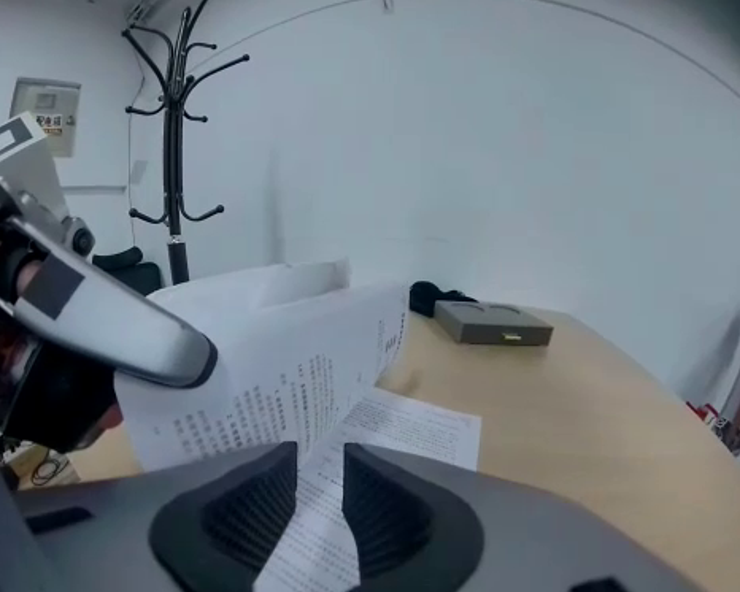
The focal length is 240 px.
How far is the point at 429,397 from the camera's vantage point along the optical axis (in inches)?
11.95

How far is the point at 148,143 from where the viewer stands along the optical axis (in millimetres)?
1081

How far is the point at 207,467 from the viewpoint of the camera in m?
0.061

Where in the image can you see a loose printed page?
(300, 583)

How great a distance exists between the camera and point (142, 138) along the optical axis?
1.076m

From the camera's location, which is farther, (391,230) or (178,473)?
(391,230)

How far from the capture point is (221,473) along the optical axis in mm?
59

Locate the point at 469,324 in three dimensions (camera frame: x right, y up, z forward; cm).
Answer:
(20.6, -5.5, 49.1)

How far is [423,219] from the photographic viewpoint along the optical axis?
92.2 centimetres

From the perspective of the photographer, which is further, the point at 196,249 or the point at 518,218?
the point at 196,249

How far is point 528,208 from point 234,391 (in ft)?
3.438

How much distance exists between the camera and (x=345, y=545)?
0.108 metres

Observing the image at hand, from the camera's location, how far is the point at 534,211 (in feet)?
2.705

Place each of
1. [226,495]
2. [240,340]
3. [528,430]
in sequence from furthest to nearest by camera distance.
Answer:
1. [528,430]
2. [240,340]
3. [226,495]

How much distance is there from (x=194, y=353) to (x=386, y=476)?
3.29 inches

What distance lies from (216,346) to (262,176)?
1171 millimetres

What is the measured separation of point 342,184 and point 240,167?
0.542 m

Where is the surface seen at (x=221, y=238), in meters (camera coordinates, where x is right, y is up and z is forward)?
(-0.766, 0.325, 1.114)
